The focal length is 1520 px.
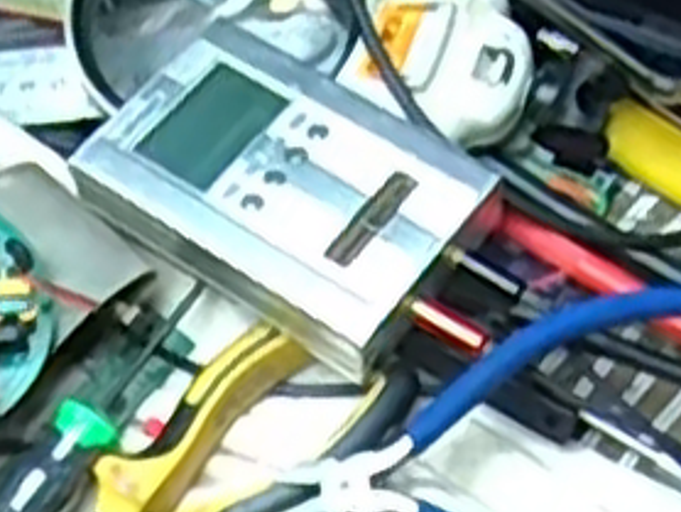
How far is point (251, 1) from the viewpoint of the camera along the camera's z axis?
0.522 meters

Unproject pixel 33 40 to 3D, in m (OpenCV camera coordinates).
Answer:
(-0.102, -0.071, 0.509)

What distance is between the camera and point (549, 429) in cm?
41.7

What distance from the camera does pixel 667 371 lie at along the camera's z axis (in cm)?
42.0

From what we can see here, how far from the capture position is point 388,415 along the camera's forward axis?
0.408 metres

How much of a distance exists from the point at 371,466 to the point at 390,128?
9.8 cm

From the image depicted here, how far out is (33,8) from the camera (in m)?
0.504

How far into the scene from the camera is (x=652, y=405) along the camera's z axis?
43.3 centimetres

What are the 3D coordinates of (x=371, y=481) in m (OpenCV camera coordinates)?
(0.008, 0.059, 0.392)

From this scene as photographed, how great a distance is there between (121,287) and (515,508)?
125 mm

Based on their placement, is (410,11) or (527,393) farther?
(410,11)

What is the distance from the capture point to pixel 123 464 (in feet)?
1.329

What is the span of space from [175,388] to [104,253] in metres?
0.045

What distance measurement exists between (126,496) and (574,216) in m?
0.155

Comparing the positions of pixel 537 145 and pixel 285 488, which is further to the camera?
pixel 537 145

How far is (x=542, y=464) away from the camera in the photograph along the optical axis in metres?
0.421

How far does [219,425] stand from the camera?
1.387 ft

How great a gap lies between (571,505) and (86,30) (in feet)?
0.703

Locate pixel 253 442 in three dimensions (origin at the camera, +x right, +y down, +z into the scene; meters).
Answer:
(-0.025, 0.053, 0.428)

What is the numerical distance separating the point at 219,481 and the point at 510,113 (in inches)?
5.40
